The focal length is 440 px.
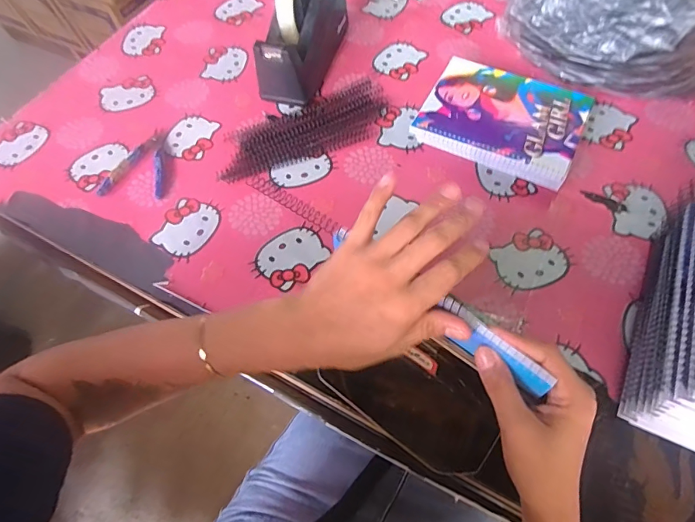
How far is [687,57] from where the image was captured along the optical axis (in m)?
0.53

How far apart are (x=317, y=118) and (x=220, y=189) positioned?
17.0 centimetres

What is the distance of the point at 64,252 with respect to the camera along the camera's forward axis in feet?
1.86

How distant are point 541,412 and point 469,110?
40.2 centimetres

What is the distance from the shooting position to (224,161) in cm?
60.9

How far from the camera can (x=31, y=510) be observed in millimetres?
288

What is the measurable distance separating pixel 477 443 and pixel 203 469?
115.3 centimetres

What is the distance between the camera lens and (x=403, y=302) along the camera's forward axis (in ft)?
0.99

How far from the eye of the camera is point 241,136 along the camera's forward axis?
2.073 ft

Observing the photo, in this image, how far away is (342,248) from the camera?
32.8 cm

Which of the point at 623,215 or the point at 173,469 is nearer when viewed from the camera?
the point at 623,215

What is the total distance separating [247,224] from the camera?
0.56 metres

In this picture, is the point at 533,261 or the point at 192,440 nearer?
the point at 533,261

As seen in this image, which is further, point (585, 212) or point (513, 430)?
point (585, 212)

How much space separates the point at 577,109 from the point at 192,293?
53.1cm

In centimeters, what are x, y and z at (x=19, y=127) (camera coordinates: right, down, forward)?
(-48.5, -19.9, 69.4)

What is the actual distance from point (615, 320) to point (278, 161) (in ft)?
1.49

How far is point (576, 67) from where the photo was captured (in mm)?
582

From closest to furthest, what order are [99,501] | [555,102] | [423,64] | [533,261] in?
[533,261] → [555,102] → [423,64] → [99,501]

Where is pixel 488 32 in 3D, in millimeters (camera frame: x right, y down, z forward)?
(231, -373, 692)

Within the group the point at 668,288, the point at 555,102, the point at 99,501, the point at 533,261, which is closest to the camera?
the point at 668,288

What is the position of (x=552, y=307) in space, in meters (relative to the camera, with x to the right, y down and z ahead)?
(0.225, 0.051, 0.465)

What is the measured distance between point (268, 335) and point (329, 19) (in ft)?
1.71
